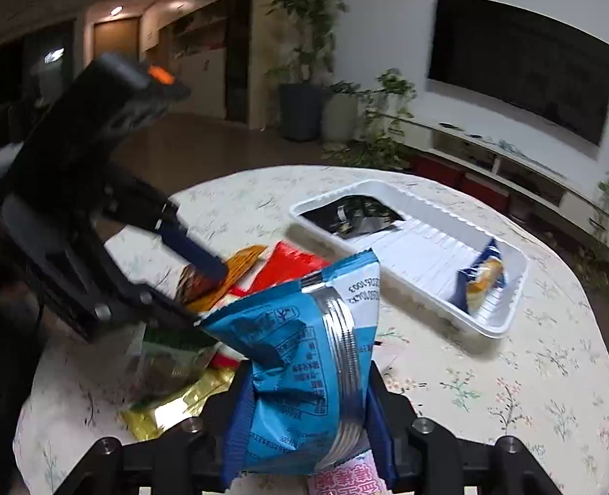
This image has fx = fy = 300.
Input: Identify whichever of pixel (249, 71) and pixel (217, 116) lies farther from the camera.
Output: Pixel (217, 116)
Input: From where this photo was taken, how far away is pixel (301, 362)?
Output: 0.09 metres
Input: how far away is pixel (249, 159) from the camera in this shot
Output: 2.34 metres
